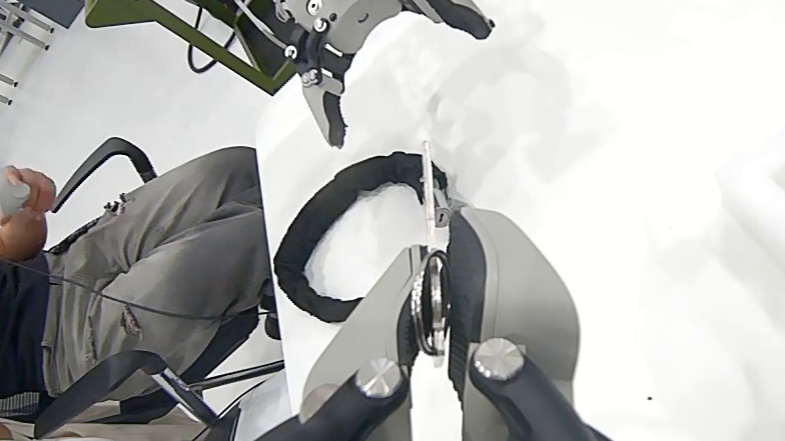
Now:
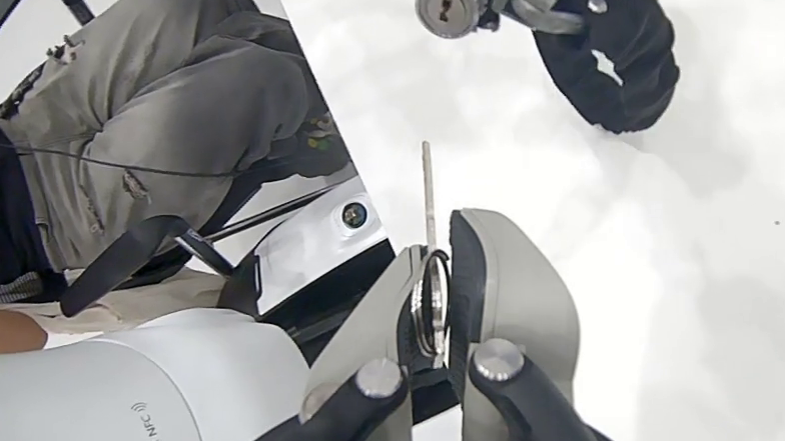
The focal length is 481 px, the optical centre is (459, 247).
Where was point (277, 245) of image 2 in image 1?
[257, 400]
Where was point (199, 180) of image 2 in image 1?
[188, 322]
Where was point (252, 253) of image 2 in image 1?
[235, 406]
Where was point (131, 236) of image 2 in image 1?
[107, 363]
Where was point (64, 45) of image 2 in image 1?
[119, 201]
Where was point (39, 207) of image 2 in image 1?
[49, 331]
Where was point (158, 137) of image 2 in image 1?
[160, 279]
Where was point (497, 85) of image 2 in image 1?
[397, 241]
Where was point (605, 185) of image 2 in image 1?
hidden
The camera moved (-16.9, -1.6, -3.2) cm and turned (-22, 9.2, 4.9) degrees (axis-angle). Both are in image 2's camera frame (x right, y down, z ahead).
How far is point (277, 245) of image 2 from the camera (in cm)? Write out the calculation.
Same point in image 1: (257, 400)
Lens distortion: small
Corrected for the turn = (257, 400) rotated by (22, -9.2, -4.9) degrees = (179, 235)
Parallax in x = 179 − 277 = -98 px
Pixels from centre = 179 − 459 = -280 px
Depth = (focal length × move right − pixels from centre × move ahead) / parallax = (481 × (-16.9) − (-280) × (-3.2)) / (-98) = (-8128.9 − 896) / (-98) = -9024.9 / (-98) = 92.1 cm
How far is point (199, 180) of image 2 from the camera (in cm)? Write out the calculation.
Same point in image 1: (188, 322)
Lens distortion: small
Corrected for the turn = (188, 322) rotated by (22, -9.2, -4.9) degrees = (73, 162)
Parallax in x = 73 − 199 = -126 px
Pixels from centre = 73 − 459 = -386 px
Depth = (focal length × move right − pixels from centre × move ahead) / parallax = (481 × (-16.9) − (-386) × (-3.2)) / (-126) = (-8128.9 − 1235.2) / (-126) = -9364.1 / (-126) = 74.3 cm
